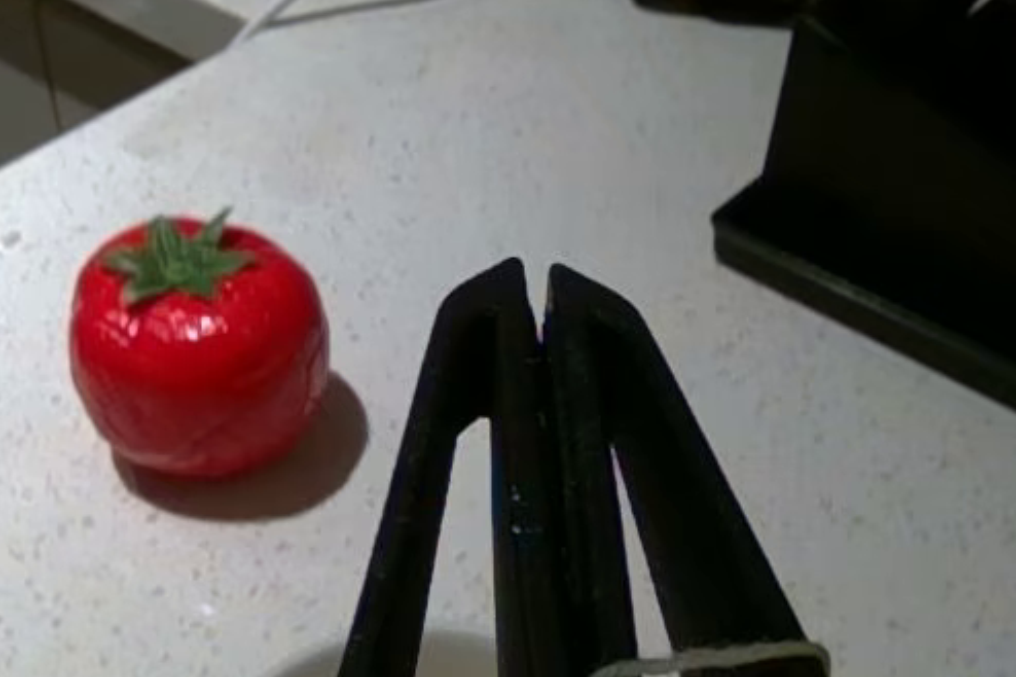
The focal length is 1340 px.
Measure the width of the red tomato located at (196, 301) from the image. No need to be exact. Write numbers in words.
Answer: seven centimetres
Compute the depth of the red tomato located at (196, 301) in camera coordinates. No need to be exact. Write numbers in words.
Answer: thirty-seven centimetres
